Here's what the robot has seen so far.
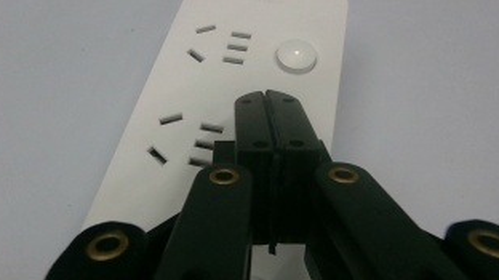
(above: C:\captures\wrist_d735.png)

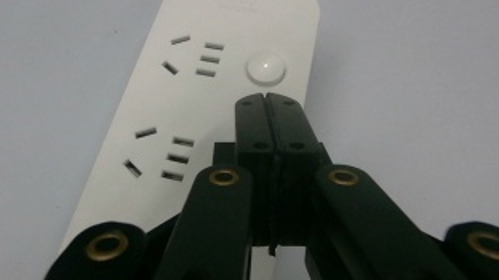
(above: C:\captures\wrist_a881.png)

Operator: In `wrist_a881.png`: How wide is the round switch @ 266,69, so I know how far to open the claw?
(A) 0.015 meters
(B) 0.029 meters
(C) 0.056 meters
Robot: (A)
